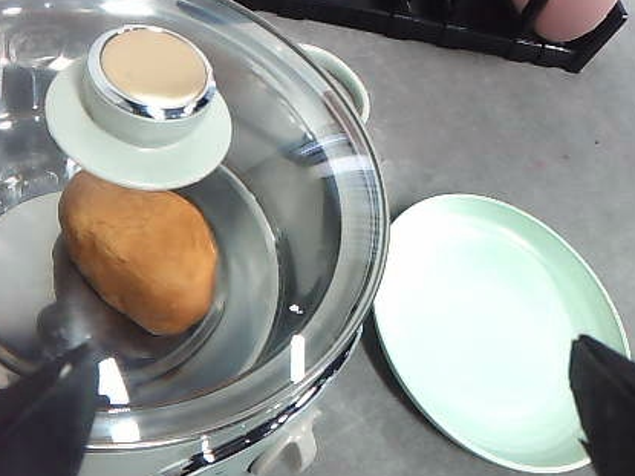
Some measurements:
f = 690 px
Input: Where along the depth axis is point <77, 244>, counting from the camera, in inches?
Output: Approximately 13.3 inches.
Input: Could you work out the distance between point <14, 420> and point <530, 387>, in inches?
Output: Approximately 17.3 inches.
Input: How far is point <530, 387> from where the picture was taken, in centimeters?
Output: Approximately 48.7 centimeters.
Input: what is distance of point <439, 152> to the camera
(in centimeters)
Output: Approximately 58.5 centimeters.
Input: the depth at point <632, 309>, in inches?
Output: Approximately 22.3 inches.
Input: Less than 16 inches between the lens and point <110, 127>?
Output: Yes.
